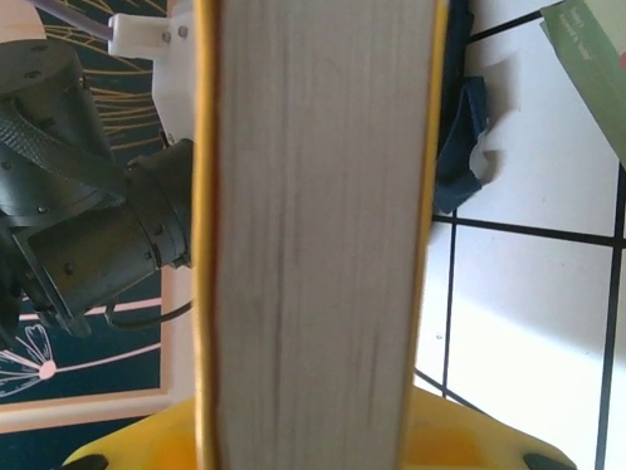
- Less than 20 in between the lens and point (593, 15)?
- yes
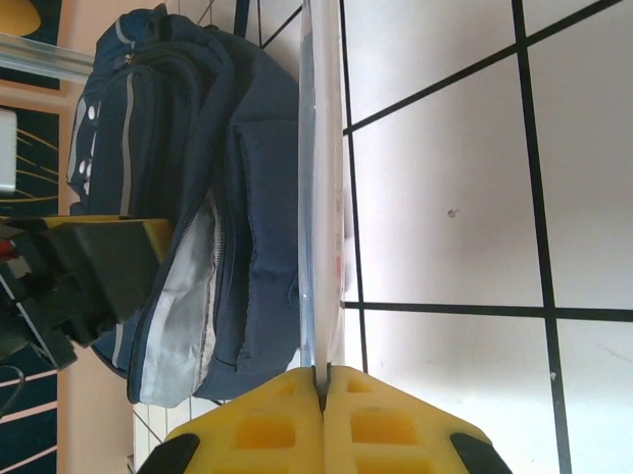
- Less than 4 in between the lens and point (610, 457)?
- no
